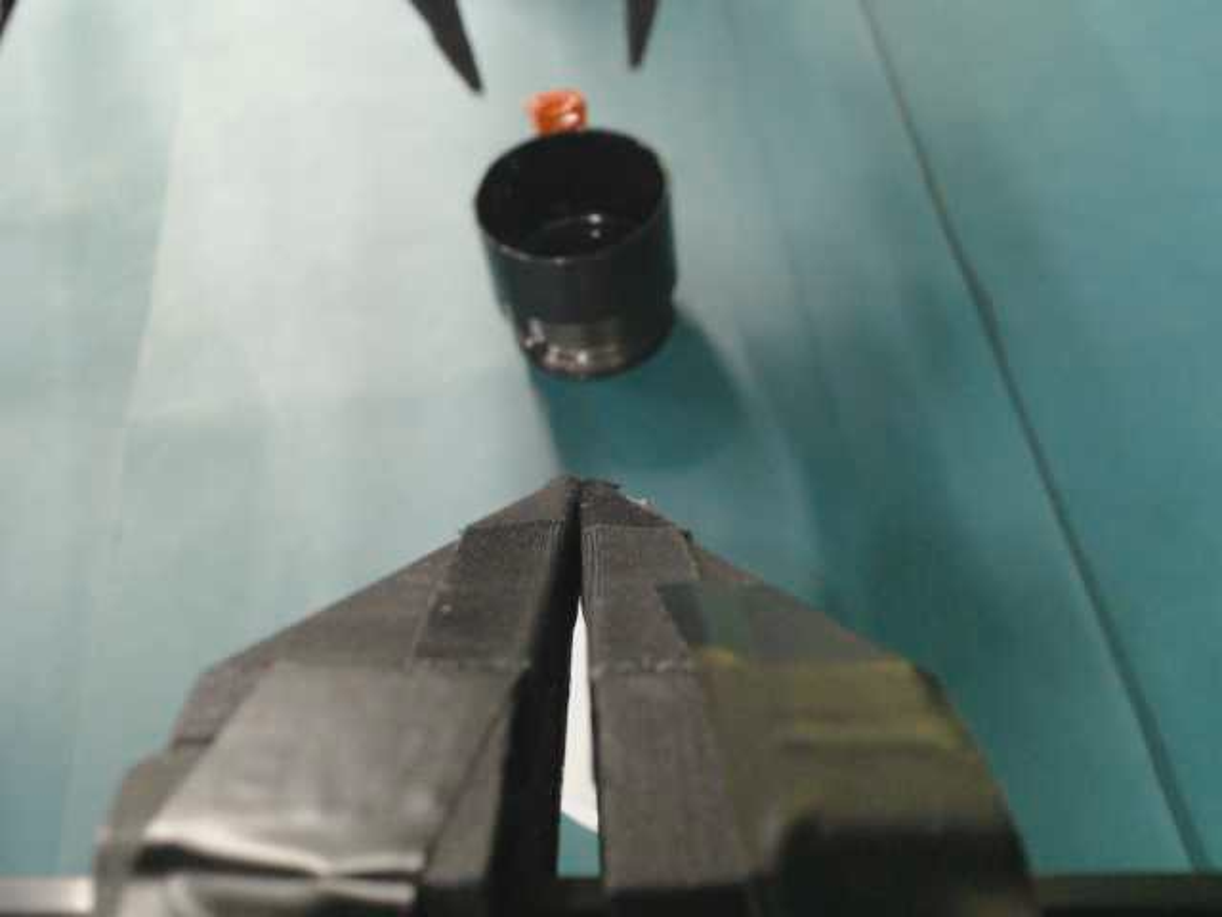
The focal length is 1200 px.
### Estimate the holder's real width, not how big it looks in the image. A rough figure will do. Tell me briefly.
The holder: about 6 cm.

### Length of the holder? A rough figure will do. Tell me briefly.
I'd guess 9 cm.

